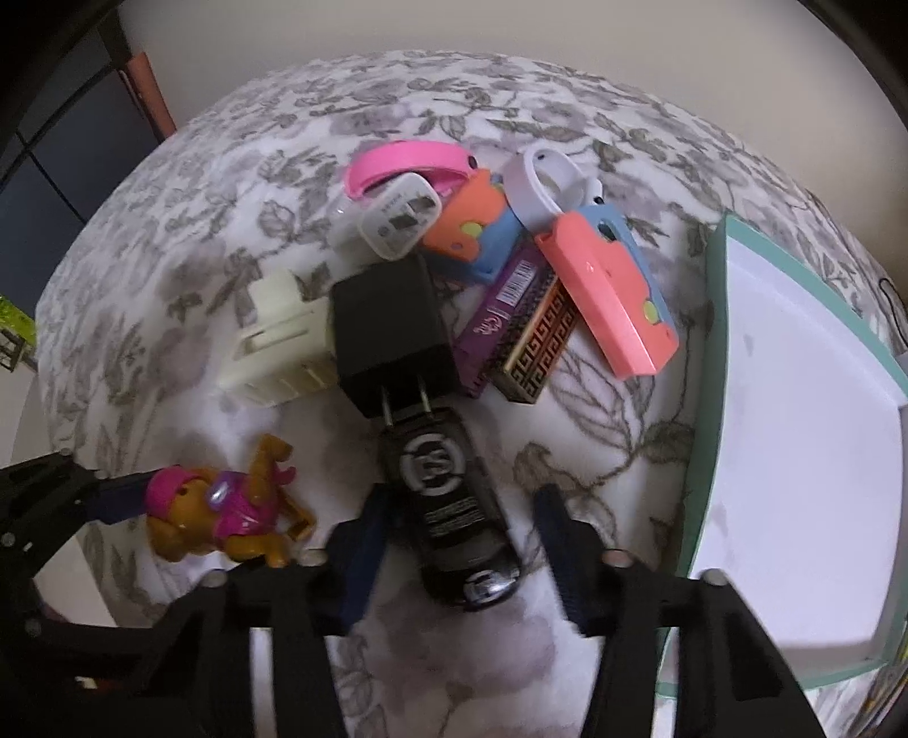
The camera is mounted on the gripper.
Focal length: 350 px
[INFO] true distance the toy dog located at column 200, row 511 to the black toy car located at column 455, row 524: 98 millimetres
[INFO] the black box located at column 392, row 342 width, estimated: 36 millimetres
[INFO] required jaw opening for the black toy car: 29 millimetres
